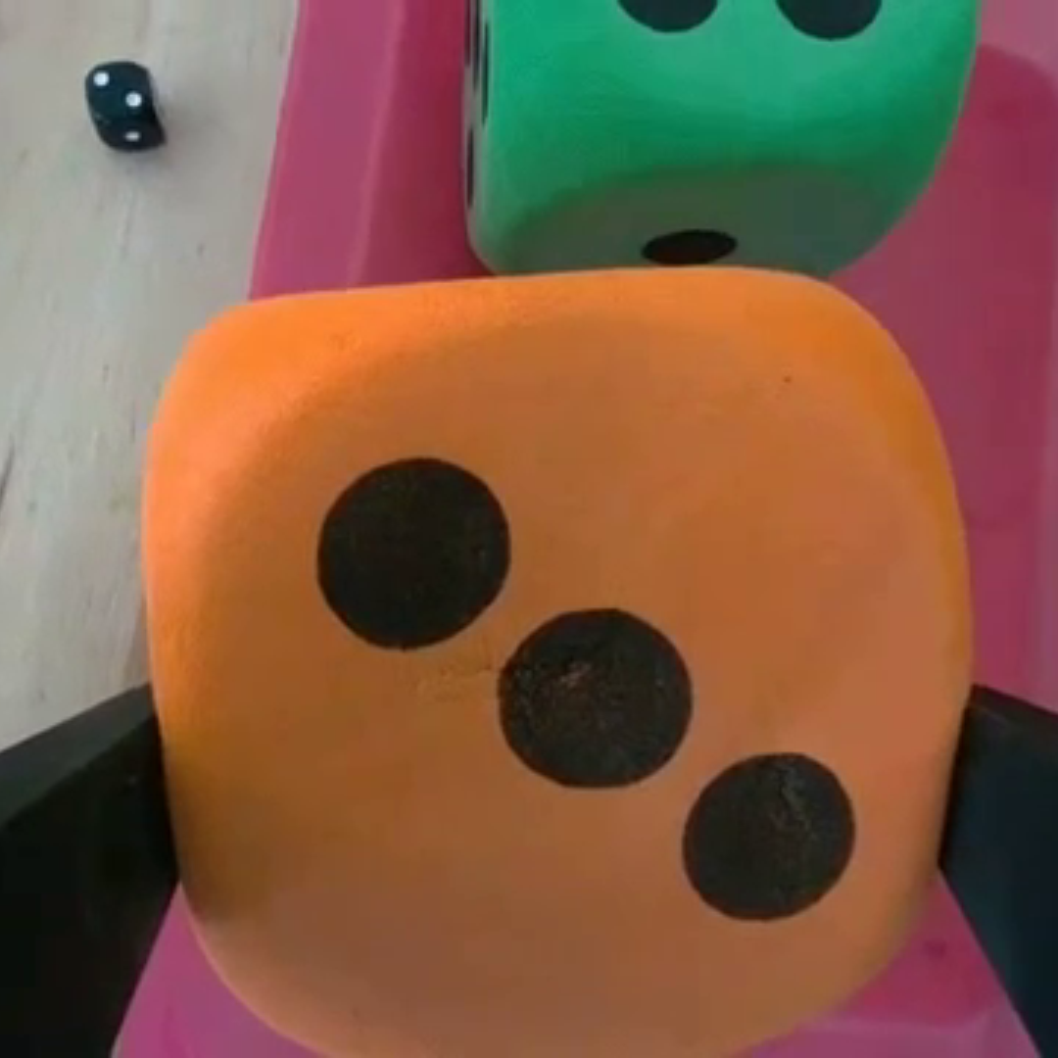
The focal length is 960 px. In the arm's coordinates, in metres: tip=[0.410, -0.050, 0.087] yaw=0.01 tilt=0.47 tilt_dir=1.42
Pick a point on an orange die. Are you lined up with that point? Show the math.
Orange die: pixel (559, 559)
Where the gripper would land: (561, 703)
Gap right in the image ~ -0.005 m
Gap up in the image ~ 0.015 m
Image right, in the arm's axes = (cos(yaw), sin(yaw)) = (cos(0.01), sin(0.01)) = (1.000, 0.010)
Image up, in the arm's axes = (-sin(yaw), cos(yaw)) = (-0.010, 1.000)
Move = gap right * image right + gap up * image up = -0.005 * (1.000, 0.010) + 0.015 * (-0.010, 1.000) = (-0.005, 0.015) m
Target = tip + move = (0.410, -0.050) + (-0.005, 0.015) = (0.405, -0.035) m
Distance to move = sqrt((-0.005)**2 + 0.015**2) = 0.016 m
Lined up (within 0.02 m)? 0.016 < 0.02, so yes
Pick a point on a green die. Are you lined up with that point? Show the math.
Green die: pixel (703, 130)
Where the gripper would land: (561, 703)
Gap right in the image ~ 0.027 m
Gap up in the image ~ 0.085 m
Image right, in the arm's axes = (cos(yaw), sin(yaw)) = (cos(0.01), sin(0.01)) = (1.000, 0.010)
Image up, in the arm's axes = (-sin(yaw), cos(yaw)) = (-0.010, 1.000)
Move = gap right * image right + gap up * image up = 0.027 * (1.000, 0.010) + 0.085 * (-0.010, 1.000) = (0.026, 0.085) m
Target = tip + move = (0.410, -0.050) + (0.026, 0.085) = (0.436, 0.035) m
Distance to move = sqrt(0.026**2 + 0.085**2) = 0.089 m
Lined up (within 0.02 m)? 0.089 >= 0.02, so no
